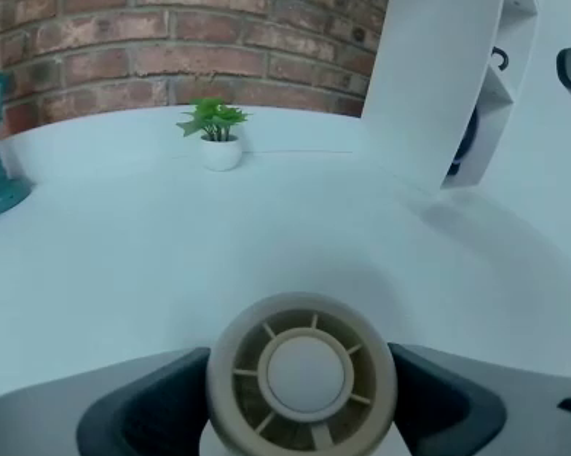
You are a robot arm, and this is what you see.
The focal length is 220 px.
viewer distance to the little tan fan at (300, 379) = 7.2 centimetres.
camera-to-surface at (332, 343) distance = 7.9 centimetres.
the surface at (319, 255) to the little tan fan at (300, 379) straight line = 14.0 centimetres.
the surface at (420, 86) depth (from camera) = 33.5 centimetres.
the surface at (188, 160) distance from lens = 33.8 centimetres.
